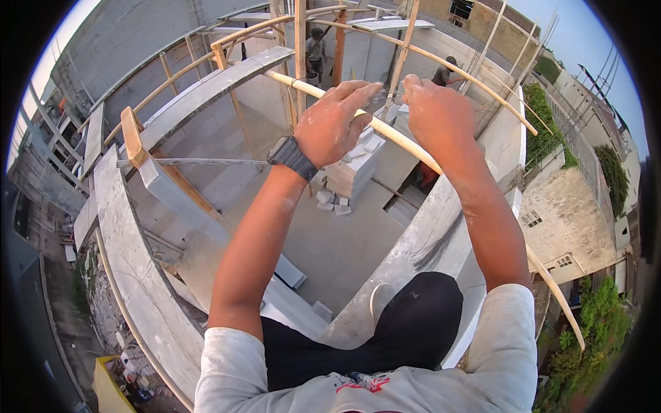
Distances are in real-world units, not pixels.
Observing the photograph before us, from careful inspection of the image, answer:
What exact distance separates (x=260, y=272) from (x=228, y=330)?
3.98 inches

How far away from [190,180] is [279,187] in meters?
2.133

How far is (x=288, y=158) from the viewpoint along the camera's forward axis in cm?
25.2

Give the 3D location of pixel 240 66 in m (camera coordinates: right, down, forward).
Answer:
(-0.716, -1.148, 1.304)

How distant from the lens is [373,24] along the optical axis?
177.1 cm

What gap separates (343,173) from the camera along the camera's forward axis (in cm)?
222.0

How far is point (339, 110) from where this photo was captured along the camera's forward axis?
0.249 metres

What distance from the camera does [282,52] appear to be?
1356 mm

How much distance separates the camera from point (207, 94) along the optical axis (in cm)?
114.1

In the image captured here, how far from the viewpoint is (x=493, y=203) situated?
200 millimetres

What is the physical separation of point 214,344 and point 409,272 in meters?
0.704

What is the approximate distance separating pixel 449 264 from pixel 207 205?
8.607 feet

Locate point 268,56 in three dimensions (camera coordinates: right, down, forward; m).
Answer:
(-0.499, -1.236, 1.335)

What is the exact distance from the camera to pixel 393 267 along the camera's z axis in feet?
2.470

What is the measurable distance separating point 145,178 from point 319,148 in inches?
40.96

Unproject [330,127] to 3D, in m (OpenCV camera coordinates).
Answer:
(0.000, -0.103, 0.254)

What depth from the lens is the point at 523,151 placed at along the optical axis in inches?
47.22
